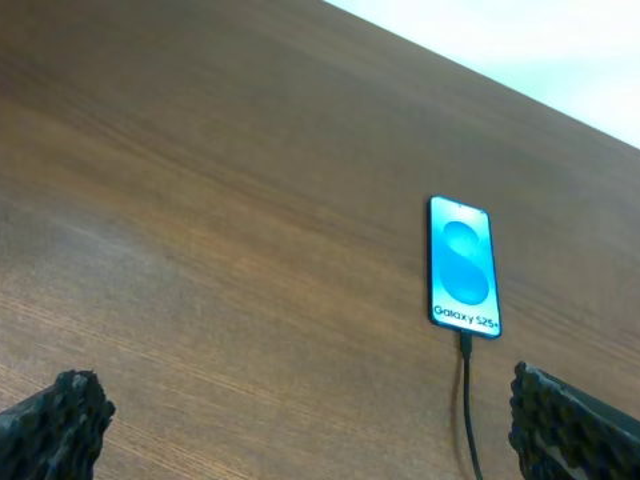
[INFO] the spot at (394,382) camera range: 36.9 cm
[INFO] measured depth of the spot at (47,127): 39.7 cm
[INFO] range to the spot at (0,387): 28.2 cm
